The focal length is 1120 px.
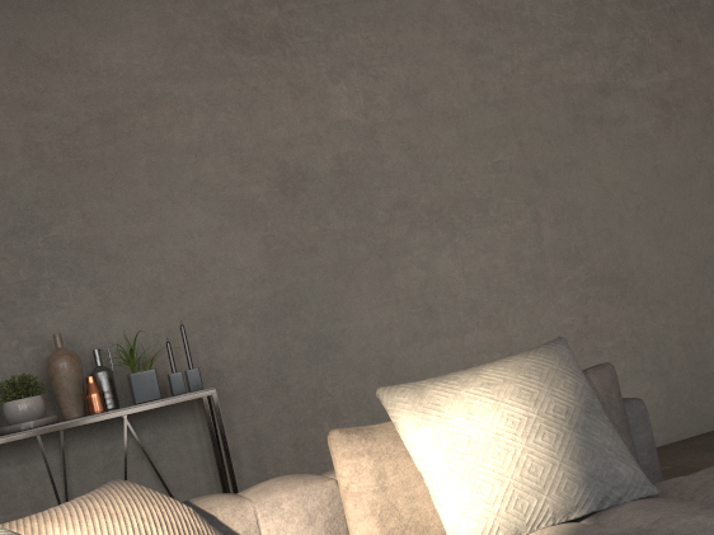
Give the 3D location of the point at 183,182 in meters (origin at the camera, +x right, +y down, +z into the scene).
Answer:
(-0.77, -0.38, 5.14)

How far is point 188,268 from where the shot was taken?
5.10 m

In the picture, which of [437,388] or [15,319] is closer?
[437,388]

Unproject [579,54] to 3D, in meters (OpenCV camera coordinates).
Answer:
(1.16, -1.11, 5.80)

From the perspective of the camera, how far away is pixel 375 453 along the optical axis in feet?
8.70

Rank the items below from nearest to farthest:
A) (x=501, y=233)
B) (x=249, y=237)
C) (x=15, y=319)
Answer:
(x=15, y=319) < (x=249, y=237) < (x=501, y=233)

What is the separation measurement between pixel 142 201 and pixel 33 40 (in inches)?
32.5

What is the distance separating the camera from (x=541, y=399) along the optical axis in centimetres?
264

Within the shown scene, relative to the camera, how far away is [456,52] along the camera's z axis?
5596 millimetres

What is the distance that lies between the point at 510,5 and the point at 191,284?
2.16 m

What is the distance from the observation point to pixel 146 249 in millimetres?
5058

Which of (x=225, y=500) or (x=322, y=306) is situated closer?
(x=225, y=500)

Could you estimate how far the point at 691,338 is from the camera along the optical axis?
5787 millimetres

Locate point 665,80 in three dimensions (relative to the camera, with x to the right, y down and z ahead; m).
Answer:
(1.65, -1.00, 5.93)

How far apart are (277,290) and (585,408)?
107 inches

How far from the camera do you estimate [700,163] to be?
5930 millimetres

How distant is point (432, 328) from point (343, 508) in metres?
2.74

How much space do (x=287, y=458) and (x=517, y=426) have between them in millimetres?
2678

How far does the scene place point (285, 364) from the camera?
5166 mm

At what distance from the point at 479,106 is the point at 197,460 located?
219 cm

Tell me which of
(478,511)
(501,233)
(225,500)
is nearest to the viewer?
(478,511)

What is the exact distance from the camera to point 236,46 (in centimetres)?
529

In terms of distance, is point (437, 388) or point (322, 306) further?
point (322, 306)
